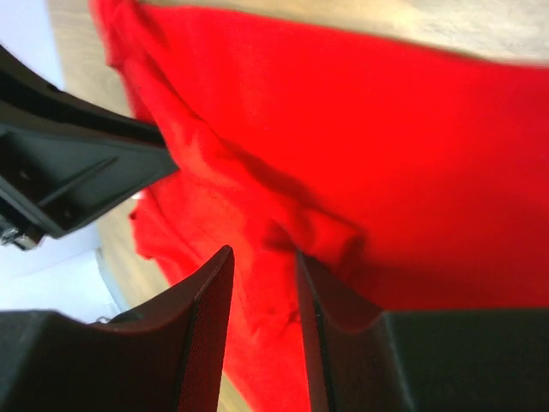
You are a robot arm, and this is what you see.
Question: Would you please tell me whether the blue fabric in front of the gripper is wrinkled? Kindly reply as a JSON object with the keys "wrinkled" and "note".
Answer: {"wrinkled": true, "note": "The fabric in front of the gripper is red, not blue."}

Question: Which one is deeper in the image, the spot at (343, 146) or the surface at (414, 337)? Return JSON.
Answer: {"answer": "spot at (343, 146)"}

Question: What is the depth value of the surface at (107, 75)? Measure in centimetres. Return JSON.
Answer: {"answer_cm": 31.6}

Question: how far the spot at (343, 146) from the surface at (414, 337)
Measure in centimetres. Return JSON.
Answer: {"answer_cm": 9.0}

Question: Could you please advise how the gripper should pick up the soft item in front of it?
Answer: Pinch a raised fold gently between the fingers and lift slowly so the fabric doesn't slip or snag.

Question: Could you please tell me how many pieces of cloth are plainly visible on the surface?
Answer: One piece of cloth.

